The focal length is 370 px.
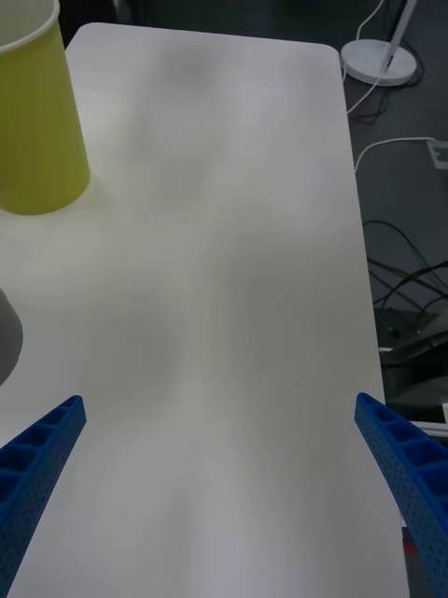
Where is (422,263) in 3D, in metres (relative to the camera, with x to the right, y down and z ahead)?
(0.798, -0.152, 1.459)

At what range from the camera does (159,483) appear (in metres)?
0.372

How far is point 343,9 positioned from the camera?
2627mm

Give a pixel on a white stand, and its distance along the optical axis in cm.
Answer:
[379,61], 213.9 cm

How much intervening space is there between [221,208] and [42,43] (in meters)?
0.294

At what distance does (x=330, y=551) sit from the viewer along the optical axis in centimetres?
34.7

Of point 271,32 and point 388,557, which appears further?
point 271,32

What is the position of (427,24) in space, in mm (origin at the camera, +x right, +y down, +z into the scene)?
(1397, -1888, 2492)

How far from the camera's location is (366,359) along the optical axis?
1.483 feet

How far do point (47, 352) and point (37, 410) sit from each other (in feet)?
0.226

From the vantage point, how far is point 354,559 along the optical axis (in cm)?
34.5

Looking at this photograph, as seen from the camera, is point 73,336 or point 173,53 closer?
point 73,336

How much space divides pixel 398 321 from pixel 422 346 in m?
0.351

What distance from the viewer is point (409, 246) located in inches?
58.98

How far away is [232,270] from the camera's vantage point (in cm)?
51.2

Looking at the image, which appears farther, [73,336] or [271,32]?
[271,32]

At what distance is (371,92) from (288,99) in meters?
1.705

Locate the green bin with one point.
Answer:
[37, 131]

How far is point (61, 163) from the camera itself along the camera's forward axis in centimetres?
50.0
